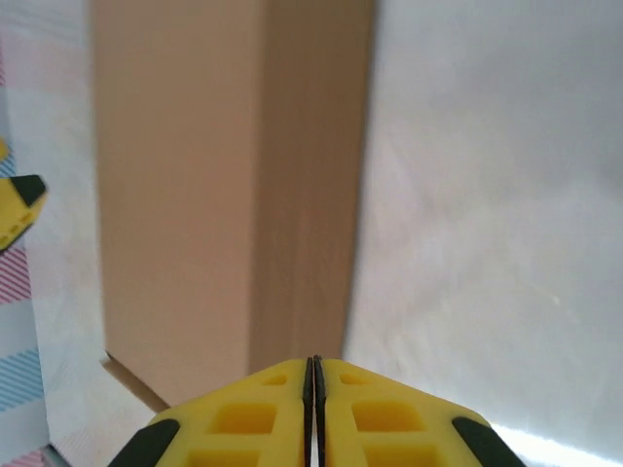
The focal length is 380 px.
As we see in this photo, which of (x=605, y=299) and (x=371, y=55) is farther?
(x=371, y=55)

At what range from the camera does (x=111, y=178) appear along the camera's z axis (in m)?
0.246

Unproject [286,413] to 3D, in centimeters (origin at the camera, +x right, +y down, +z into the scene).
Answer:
(-0.3, 3.0, 6.4)

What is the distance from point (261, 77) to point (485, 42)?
3.42 inches

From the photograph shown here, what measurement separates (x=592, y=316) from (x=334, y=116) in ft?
0.410

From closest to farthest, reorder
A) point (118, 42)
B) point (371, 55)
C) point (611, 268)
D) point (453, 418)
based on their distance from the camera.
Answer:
point (453, 418)
point (611, 268)
point (371, 55)
point (118, 42)

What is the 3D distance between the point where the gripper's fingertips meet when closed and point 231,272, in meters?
0.091

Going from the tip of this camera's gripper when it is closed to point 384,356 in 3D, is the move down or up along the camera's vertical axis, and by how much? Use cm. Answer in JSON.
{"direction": "down", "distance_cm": 2.5}

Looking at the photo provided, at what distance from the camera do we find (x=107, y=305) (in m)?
0.271

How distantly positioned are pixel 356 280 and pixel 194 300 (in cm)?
8.4

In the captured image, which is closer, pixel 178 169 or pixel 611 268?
pixel 611 268

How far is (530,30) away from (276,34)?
0.305 feet

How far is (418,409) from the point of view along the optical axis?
0.064 meters

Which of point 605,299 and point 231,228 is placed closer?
point 605,299

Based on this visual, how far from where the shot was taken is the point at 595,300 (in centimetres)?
13.1

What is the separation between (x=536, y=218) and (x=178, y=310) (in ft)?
0.575

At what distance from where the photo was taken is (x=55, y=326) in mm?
523

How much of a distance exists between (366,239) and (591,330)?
3.72 inches

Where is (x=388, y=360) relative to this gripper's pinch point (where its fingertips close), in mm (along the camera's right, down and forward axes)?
(39, 26, 94)

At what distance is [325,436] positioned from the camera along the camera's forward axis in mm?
58

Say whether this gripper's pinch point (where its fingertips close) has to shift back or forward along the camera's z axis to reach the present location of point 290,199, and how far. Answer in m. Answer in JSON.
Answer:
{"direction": "forward", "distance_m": 0.073}

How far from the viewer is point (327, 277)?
0.187 m

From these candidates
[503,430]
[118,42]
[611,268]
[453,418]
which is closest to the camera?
[453,418]

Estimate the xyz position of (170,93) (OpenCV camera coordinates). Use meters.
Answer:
(-0.069, -0.072, 0.193)

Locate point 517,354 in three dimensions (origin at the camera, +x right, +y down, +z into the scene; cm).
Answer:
(8.3, 4.7, 14.9)

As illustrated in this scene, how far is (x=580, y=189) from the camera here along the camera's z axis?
5.14 inches

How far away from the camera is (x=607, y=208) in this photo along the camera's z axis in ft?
0.414
